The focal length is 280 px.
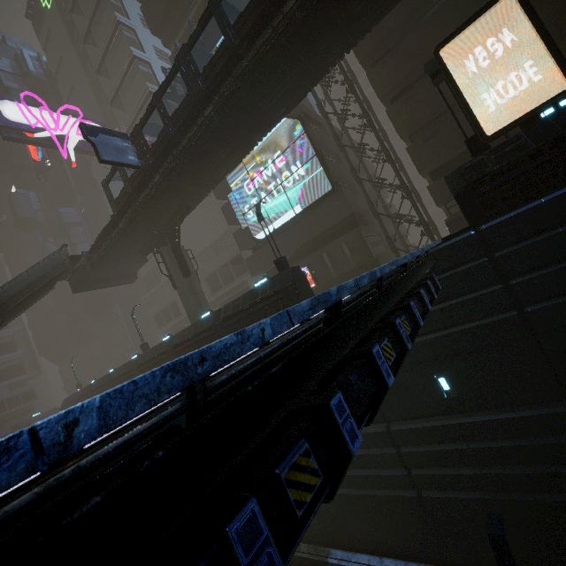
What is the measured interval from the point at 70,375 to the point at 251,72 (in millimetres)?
89853

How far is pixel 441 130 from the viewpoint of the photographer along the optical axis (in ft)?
58.5

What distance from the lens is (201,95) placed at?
47.8 ft

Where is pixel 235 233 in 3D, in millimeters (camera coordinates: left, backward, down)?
(4817, -28812, -5087)

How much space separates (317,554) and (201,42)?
125ft

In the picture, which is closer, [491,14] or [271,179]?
[491,14]

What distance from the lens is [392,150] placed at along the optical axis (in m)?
23.9

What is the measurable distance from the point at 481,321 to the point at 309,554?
1518 cm

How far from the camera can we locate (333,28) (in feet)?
43.8

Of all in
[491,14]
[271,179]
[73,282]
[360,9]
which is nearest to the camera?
[360,9]

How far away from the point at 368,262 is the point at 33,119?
47592mm

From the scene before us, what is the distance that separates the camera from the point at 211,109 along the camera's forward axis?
15.2 meters

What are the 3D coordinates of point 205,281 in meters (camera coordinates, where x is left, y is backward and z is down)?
(10.72, -39.22, -0.18)

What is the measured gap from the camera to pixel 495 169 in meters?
8.88

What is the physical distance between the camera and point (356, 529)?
13.8m

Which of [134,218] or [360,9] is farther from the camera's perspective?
[134,218]

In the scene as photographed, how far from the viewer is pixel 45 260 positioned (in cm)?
2345

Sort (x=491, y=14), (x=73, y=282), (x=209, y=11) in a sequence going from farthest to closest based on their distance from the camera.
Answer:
(x=73, y=282) → (x=491, y=14) → (x=209, y=11)

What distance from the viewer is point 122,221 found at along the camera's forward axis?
2170 centimetres

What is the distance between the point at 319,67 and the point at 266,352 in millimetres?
17922

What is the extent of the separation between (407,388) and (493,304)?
452cm

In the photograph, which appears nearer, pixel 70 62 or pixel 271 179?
pixel 271 179

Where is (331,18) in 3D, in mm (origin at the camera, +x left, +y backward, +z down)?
(-2174, -12766, -11948)
